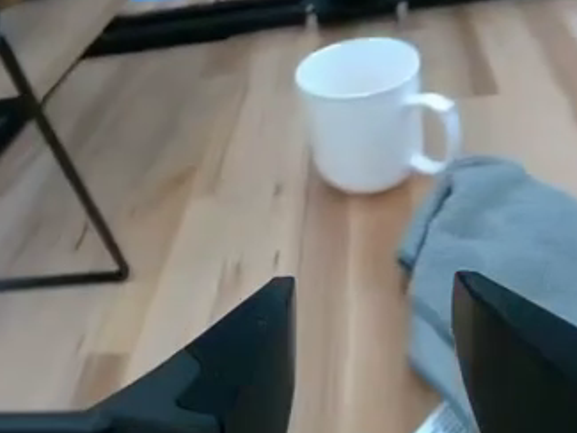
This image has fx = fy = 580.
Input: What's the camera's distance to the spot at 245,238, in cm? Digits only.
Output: 41.7
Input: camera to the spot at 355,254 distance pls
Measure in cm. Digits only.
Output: 38.6
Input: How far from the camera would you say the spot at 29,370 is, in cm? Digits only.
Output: 36.3
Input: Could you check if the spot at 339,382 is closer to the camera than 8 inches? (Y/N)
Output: N
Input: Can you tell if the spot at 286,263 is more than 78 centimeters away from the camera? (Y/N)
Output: N
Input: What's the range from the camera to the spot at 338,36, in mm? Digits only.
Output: 656
